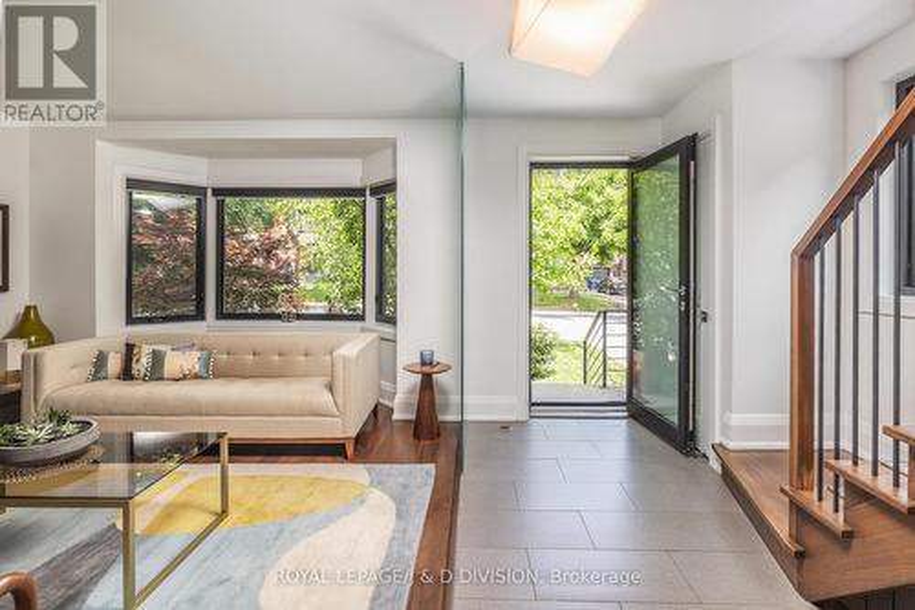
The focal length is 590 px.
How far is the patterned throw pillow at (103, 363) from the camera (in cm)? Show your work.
Edge pixels: (90, 366), (123, 366)
True size ≈ 22.5 cm
Size in the image = 123 - 90 = 33 px
Depth = focal length × true size / size in the image = 590 × 22.5 / 33 = 402.3 cm
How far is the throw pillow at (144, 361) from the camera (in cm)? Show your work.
Edge pixels: (123, 348), (171, 348)
True size ≈ 33.1 cm
Size in the image = 171 - 123 = 48 px
Depth = focal length × true size / size in the image = 590 × 33.1 / 48 = 406.9 cm
